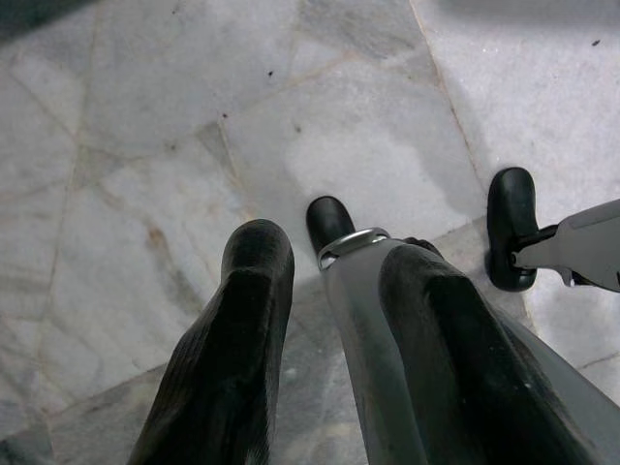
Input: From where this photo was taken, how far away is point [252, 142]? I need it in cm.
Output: Approximately 60.5 cm.
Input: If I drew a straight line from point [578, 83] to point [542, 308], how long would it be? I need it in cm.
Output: Approximately 35.0 cm.
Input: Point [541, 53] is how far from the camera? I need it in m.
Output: Approximately 0.581 m.
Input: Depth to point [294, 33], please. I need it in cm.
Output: Approximately 58.3 cm.
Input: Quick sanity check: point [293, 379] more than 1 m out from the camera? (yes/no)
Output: No.
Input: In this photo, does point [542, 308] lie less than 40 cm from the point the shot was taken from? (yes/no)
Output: No.
